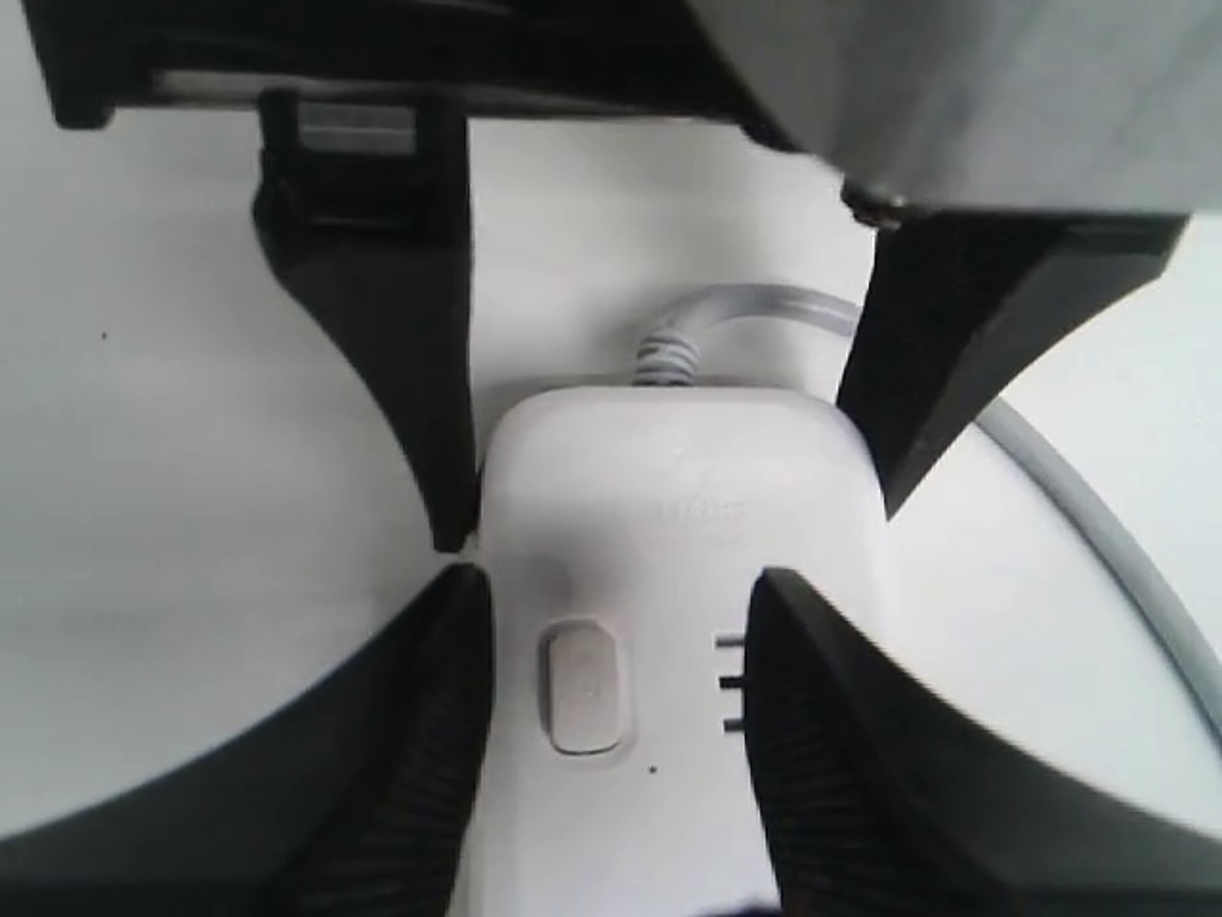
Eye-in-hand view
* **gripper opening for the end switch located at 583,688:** 12 millimetres.
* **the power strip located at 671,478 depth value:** 157 millimetres.
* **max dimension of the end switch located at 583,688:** 19 millimetres.
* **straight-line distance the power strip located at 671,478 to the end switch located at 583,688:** 37 millimetres.
